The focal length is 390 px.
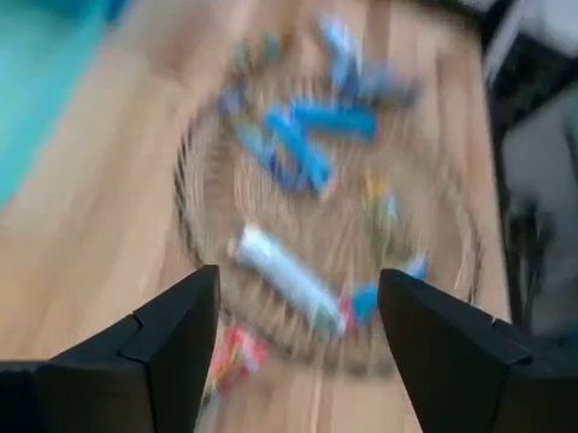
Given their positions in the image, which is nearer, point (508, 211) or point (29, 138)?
point (29, 138)

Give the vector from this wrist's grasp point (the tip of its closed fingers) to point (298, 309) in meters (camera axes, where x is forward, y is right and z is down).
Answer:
(0.254, 0.002, 0.067)

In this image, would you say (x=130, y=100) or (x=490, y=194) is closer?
(x=130, y=100)

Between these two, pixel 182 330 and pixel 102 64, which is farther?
pixel 102 64

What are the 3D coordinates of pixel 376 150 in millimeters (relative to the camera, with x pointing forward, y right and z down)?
(497, 109, -83)

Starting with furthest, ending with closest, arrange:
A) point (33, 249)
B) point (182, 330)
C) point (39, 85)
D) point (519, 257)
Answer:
point (519, 257)
point (39, 85)
point (33, 249)
point (182, 330)

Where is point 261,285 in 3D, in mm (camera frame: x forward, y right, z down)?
(361, -26, 64)

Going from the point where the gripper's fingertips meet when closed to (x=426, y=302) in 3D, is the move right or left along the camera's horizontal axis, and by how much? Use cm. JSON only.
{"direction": "right", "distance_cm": 2.3}

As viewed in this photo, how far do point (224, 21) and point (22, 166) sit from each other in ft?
1.020

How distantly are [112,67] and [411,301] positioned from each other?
0.429 meters

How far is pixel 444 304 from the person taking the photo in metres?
0.081

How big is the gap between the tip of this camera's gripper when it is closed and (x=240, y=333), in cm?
25.2

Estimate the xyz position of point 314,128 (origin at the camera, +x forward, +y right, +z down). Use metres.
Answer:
(0.476, 0.031, -0.107)

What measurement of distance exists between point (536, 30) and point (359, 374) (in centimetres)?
72.2

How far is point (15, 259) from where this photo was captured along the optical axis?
0.988ft

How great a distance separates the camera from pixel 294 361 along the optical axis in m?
0.351

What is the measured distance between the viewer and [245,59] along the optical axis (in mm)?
481

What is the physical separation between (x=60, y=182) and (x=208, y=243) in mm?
143

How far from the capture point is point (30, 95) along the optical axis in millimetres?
362

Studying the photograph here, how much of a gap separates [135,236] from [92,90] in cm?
16.6

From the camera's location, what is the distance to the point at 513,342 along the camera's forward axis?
6.6cm

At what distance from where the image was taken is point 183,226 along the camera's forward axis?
0.365 m

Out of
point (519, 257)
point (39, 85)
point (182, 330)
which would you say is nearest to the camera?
point (182, 330)

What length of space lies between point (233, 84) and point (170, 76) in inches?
2.85

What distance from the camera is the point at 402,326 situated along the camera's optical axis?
9.2 centimetres

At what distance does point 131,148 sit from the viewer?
0.380m

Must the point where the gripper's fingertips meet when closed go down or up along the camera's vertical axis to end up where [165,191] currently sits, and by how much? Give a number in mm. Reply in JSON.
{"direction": "up", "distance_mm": 44}
